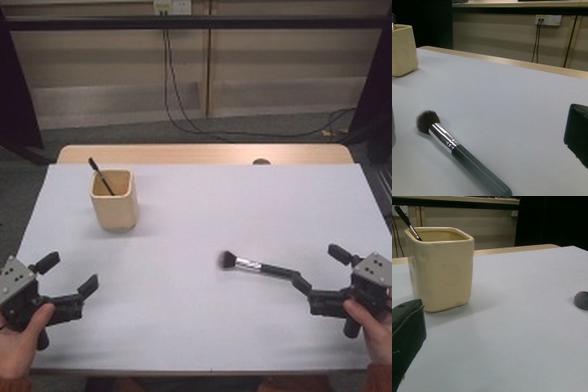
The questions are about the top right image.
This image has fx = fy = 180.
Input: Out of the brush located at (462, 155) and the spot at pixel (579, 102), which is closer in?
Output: The brush located at (462, 155).
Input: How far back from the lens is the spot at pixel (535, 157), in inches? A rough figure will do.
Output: About 9 inches.
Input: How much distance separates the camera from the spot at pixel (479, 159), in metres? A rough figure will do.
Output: About 0.21 metres.
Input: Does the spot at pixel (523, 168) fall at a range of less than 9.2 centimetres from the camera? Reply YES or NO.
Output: NO.
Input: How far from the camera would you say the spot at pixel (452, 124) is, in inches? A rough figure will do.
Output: About 10 inches.
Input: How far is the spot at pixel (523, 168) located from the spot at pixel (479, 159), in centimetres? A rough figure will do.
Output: About 5 centimetres.
